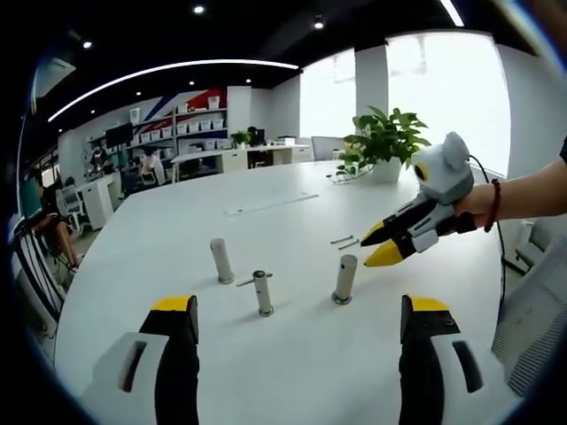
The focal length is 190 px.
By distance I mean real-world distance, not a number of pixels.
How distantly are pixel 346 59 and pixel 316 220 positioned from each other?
3605 millimetres

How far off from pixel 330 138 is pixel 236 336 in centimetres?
184.1

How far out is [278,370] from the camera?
0.437 ft

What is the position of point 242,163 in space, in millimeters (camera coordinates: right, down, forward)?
(-827, -826, 2816)

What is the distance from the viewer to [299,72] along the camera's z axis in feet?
11.85

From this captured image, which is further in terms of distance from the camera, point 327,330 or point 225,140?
point 225,140

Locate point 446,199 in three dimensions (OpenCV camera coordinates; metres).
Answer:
(0.174, -0.018, 0.163)

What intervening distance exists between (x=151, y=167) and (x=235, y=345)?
427.9 centimetres

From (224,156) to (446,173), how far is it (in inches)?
115.95

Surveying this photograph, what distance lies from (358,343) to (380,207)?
0.42 m

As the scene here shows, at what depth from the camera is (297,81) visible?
382.5 centimetres

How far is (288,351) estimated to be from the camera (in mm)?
154

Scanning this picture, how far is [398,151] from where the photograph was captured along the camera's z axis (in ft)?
2.14

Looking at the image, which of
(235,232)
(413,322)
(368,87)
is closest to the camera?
(413,322)

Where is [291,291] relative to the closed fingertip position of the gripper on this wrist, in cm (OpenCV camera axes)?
(-0.8, 4.3, 11.9)

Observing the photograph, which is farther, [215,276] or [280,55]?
[280,55]

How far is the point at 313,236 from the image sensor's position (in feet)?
1.21

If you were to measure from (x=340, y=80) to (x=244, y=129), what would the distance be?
315.5 centimetres

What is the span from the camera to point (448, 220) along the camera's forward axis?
0.17m

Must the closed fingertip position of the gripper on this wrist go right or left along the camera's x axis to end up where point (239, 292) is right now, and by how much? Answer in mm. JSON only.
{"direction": "left", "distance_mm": 78}

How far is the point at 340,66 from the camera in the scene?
103.38 inches

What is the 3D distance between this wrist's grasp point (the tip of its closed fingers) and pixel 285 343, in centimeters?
9.0

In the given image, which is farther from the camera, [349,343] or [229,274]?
[229,274]

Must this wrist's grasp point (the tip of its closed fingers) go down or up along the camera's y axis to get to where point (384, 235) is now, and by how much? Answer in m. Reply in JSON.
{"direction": "up", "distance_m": 0.030}

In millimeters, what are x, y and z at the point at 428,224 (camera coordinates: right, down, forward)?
(156, 10, 180)

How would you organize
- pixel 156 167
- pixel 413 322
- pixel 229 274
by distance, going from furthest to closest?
pixel 156 167, pixel 229 274, pixel 413 322

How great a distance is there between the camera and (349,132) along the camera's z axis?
2.97 meters
